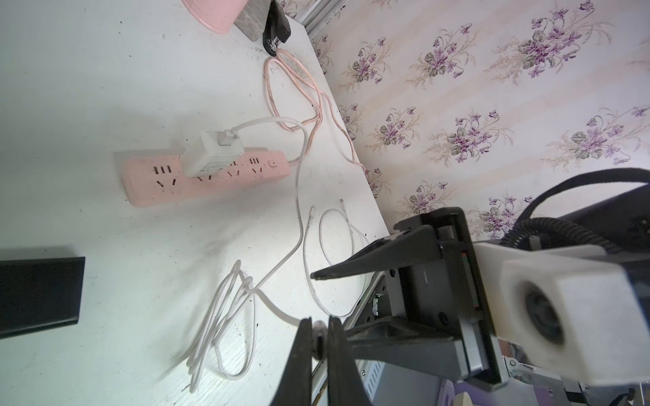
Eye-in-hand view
1. Would swinging the camera right bring the white adapter at x=211, y=153 closer to the middle of the image?
no
2. If the photo were rotated a quarter turn counterclockwise, would the pink power strip at x=211, y=180 end up nearer the bottom or top?
bottom
3. A crop window starts centred on the image; to move it farther from the white adapter at x=211, y=153, should it slide right or left?
right
